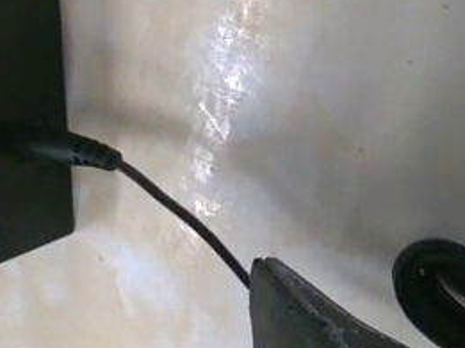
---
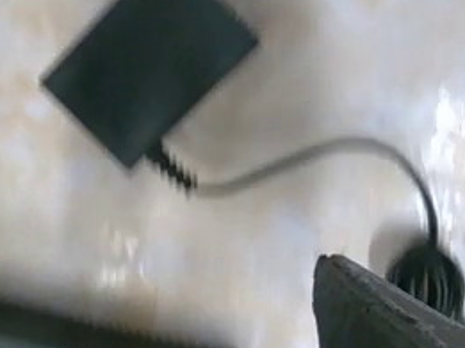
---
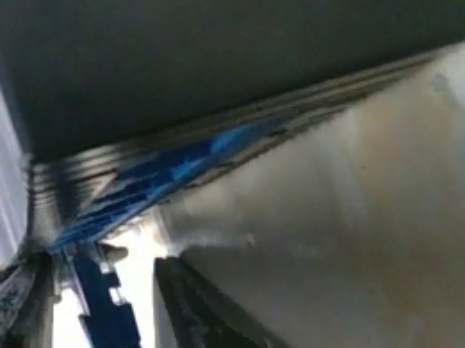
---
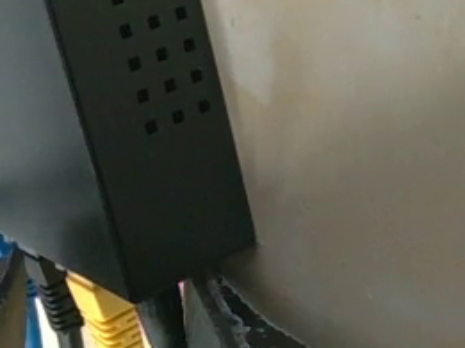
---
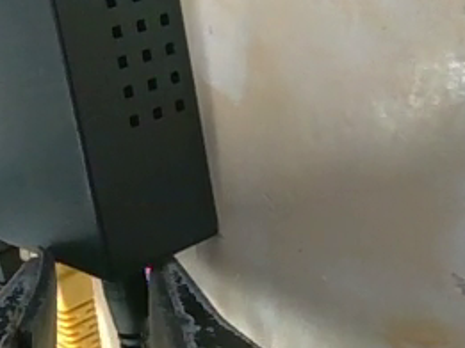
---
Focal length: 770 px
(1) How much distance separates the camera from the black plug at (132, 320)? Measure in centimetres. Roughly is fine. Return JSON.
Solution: {"result_cm": 14}
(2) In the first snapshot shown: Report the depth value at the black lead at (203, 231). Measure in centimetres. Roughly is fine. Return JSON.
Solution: {"result_cm": 17}
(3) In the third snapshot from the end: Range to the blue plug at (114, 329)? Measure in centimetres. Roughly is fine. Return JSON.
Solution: {"result_cm": 14}
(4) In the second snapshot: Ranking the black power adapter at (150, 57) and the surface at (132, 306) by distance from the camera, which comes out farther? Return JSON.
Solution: {"result": "surface at (132, 306)"}
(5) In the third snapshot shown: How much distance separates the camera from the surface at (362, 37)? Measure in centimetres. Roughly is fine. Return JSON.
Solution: {"result_cm": 5}
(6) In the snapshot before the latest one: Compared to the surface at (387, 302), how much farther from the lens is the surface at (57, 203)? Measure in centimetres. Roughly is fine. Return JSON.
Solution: {"result_cm": 2}
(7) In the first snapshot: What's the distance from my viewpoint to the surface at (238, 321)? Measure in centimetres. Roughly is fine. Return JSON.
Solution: {"result_cm": 18}
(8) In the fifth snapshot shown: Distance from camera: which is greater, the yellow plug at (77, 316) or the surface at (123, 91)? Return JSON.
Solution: {"result": "yellow plug at (77, 316)"}
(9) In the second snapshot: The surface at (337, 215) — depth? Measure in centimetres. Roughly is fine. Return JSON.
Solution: {"result_cm": 23}
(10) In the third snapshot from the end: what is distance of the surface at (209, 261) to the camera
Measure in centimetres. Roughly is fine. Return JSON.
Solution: {"result_cm": 13}
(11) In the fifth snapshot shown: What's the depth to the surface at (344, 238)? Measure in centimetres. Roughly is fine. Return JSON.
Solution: {"result_cm": 12}
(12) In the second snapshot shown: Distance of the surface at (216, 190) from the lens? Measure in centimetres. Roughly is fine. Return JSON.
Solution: {"result_cm": 23}
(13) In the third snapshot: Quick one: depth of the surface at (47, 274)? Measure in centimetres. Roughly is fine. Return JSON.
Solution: {"result_cm": 13}
